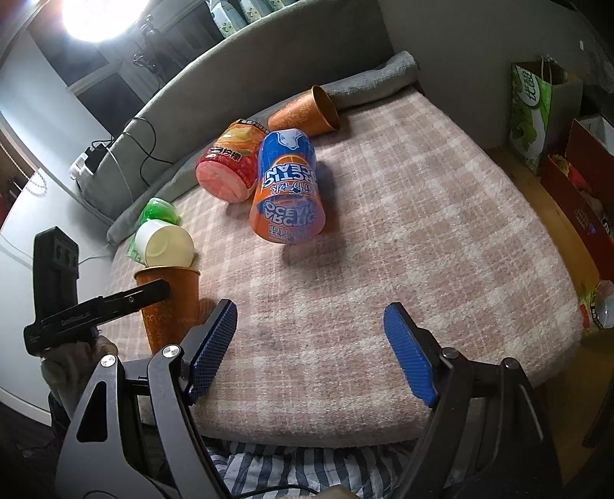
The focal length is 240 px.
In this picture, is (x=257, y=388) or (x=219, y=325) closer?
(x=219, y=325)

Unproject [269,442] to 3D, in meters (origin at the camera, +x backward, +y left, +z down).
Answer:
(-0.138, 0.031, 0.160)

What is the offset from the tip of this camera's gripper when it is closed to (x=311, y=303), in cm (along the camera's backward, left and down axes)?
(-5.9, -0.2, 1.3)

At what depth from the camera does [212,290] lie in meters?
0.25

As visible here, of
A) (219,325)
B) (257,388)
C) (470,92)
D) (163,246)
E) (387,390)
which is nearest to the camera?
(219,325)

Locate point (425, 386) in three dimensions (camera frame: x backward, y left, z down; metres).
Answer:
(-0.064, -0.041, 0.050)

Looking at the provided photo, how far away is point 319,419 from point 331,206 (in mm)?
192

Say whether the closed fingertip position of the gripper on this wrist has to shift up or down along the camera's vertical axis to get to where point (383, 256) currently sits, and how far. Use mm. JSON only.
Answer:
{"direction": "up", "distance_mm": 26}

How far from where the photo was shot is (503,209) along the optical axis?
143 mm

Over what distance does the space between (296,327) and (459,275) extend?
132 mm

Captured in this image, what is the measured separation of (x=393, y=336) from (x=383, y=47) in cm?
41.7

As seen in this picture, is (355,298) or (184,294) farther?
(184,294)

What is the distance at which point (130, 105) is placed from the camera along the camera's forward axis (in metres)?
0.76

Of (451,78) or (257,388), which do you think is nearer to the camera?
(257,388)

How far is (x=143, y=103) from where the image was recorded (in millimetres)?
832

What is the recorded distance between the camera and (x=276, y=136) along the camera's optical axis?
0.23m

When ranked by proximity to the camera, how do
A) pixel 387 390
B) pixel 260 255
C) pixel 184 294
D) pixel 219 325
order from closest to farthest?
pixel 219 325, pixel 387 390, pixel 184 294, pixel 260 255

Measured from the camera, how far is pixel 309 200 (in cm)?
18.8

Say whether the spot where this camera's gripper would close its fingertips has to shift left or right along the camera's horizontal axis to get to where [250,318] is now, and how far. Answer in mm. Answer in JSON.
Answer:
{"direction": "left", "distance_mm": 54}

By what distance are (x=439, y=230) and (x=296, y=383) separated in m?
0.16

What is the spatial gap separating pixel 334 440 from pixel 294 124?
13.41 inches

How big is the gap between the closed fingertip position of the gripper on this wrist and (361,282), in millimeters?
64

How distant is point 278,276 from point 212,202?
21.7 cm

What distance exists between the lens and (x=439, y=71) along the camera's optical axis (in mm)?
301

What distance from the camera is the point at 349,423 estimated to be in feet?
0.41

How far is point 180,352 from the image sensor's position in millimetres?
71

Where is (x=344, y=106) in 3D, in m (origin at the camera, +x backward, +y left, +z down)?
(-0.313, -0.054, -0.207)
